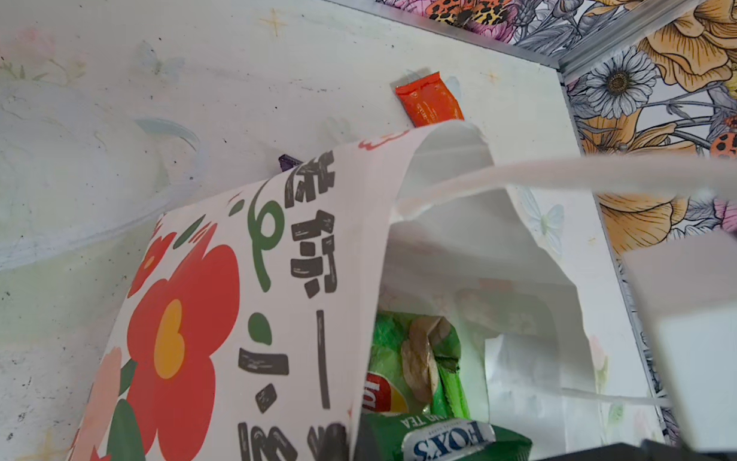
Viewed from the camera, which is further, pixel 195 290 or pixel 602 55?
pixel 602 55

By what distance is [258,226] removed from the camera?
0.129 metres

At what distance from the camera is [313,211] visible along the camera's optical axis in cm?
11.5

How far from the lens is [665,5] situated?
70.2cm

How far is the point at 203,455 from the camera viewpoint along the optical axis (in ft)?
0.385

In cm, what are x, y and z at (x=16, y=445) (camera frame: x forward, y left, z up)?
(26.2, 23.5, -13.4)

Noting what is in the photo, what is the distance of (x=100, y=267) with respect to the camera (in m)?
0.311

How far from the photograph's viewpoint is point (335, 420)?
0.090 metres

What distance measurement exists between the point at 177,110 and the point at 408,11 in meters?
0.409

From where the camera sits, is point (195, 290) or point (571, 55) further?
point (571, 55)

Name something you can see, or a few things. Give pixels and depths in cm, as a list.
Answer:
- red packet (431, 98): 54.6 cm

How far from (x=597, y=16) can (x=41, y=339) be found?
0.902 metres

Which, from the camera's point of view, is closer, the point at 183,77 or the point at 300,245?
the point at 300,245

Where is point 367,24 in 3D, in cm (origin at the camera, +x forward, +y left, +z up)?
(54.2, 0.4, 26.3)

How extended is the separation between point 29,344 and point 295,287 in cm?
28.4

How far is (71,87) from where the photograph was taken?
0.330 m

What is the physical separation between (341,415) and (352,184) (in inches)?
2.12

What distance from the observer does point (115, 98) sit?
34.7 cm
